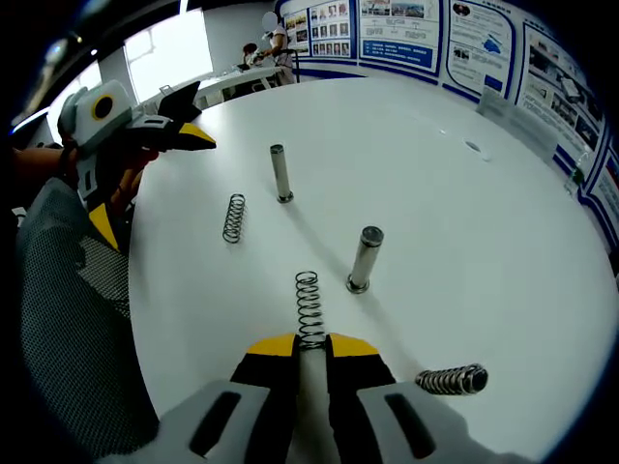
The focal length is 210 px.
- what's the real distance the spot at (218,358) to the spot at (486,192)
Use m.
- About 0.355 metres
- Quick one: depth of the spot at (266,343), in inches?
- About 3.5 inches
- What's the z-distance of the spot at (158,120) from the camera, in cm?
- About 15.3 centimetres
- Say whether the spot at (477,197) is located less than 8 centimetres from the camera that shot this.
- No
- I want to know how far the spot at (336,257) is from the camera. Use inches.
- About 6.2 inches
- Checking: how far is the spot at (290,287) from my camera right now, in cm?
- About 14.5 centimetres
